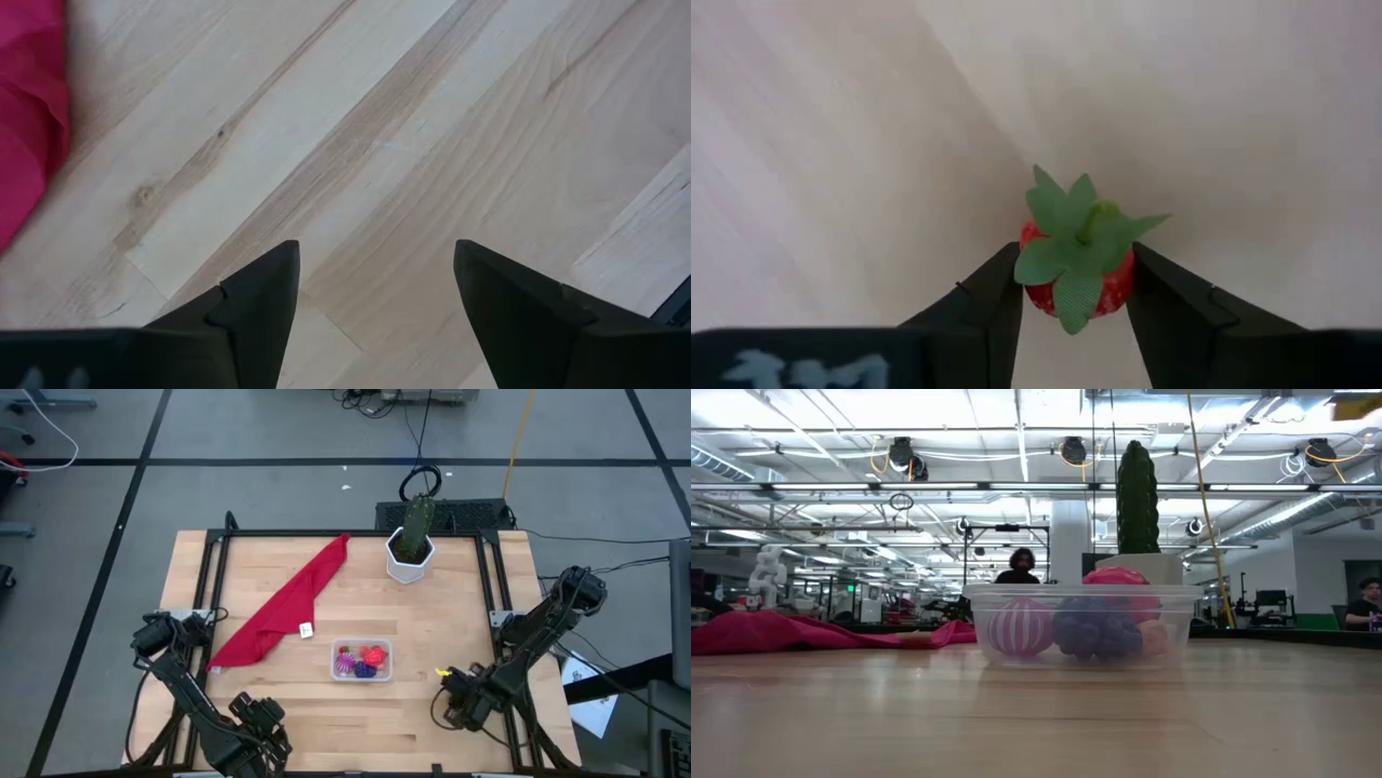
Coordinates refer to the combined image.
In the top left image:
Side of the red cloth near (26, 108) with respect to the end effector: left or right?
left
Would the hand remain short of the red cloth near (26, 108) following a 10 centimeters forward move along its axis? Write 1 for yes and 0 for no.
0
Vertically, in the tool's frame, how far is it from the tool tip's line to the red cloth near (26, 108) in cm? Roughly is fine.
4 centimeters up
